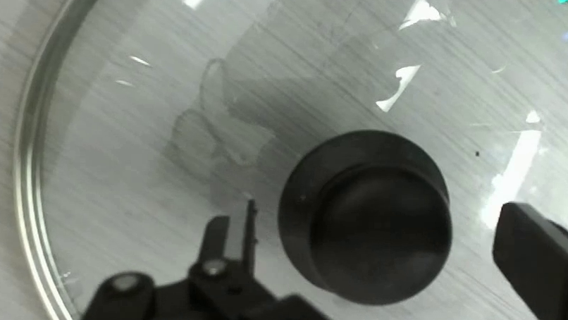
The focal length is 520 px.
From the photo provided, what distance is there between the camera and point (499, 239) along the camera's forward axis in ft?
0.539

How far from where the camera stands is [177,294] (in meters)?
0.117

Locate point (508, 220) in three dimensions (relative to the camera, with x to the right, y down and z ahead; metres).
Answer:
(0.069, 0.018, 0.159)

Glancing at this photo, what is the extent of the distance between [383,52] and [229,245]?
0.357 feet

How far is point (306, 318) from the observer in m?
0.095

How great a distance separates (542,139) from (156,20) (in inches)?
6.41

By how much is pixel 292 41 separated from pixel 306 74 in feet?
0.044

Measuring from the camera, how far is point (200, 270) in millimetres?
118

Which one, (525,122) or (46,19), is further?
(525,122)

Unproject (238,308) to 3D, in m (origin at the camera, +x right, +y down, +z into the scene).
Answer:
(-0.009, 0.030, 0.105)

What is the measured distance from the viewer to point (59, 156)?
0.200m

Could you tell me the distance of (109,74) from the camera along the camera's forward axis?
0.641 ft

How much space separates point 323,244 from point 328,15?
8.9cm

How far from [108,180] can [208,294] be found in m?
0.109

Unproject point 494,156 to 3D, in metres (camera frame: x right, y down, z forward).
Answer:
(0.087, -0.002, 0.215)

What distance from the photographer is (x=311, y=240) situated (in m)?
0.167

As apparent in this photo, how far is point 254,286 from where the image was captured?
0.113m

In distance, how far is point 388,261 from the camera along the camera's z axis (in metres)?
0.165

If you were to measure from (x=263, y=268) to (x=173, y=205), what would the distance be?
1.80 inches

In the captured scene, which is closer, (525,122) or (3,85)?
(3,85)
